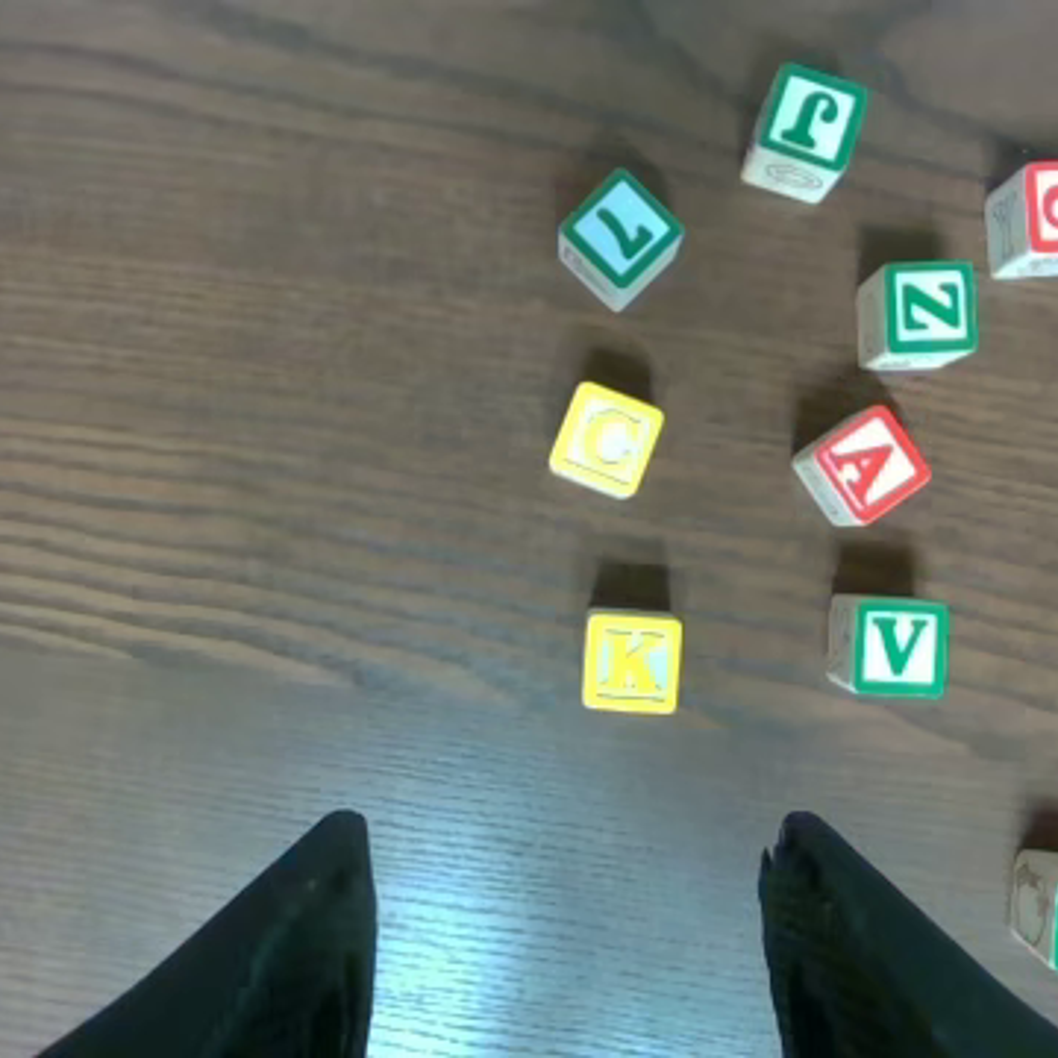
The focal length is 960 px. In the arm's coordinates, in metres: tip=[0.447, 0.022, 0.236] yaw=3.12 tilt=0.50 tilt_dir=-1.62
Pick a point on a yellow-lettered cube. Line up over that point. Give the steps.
Yellow-lettered cube: at (609, 427)
Going straight down, the gripper lands at: (546, 657)
Offset right in the picture ≈ 0.019 m
Offset up in the picture ≈ 0.076 m
Picture right, in the arm's axes = (cos(yaw), sin(yaw)) = (cos(3.12), sin(3.12)) = (-1.000, 0.022)
Picture up, in the arm's axes = (-sin(yaw), cos(yaw)) = (-0.022, -1.000)
Move = offset right · picture right + offset up · picture up = 0.019 · (-1.000, 0.022) + 0.076 · (-0.022, -1.000) = (-0.021, -0.076) m
Goal = tip + move = (0.447, 0.022) + (-0.021, -0.076) = (0.426, -0.054) m
Length of the move = √((-0.021)² + (-0.076)²) = 0.079 m
Lined up before moving (within 0.02 m)? 0.079 ≥ 0.02, so no
